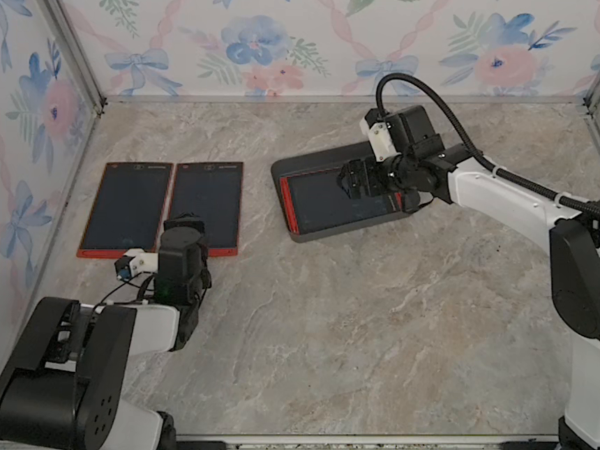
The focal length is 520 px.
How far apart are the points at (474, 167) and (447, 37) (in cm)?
54.2
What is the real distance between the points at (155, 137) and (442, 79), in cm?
67.7
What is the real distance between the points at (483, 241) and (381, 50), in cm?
46.9
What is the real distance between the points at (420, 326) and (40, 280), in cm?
71.6
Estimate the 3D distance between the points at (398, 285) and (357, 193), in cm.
19.9
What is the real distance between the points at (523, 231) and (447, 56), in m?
0.657
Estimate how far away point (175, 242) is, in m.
0.741
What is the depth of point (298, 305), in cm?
91.8
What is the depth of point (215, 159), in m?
1.119
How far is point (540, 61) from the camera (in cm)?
119.1
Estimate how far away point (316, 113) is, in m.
1.206
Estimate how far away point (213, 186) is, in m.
1.078
